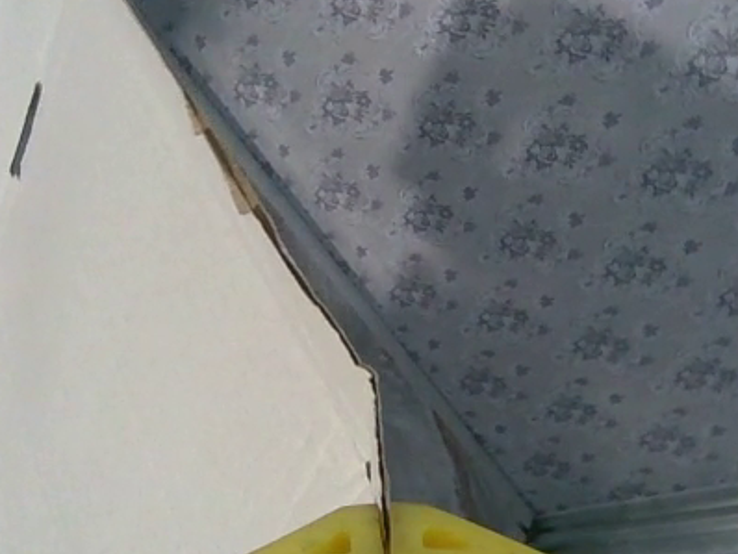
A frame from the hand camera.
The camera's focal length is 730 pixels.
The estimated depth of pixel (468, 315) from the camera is 66.5 cm.
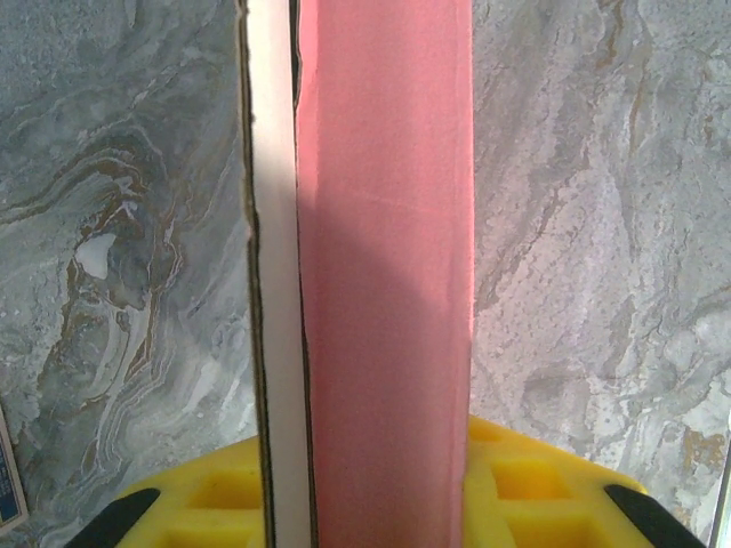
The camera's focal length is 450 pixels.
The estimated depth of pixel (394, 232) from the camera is 6.2 cm.
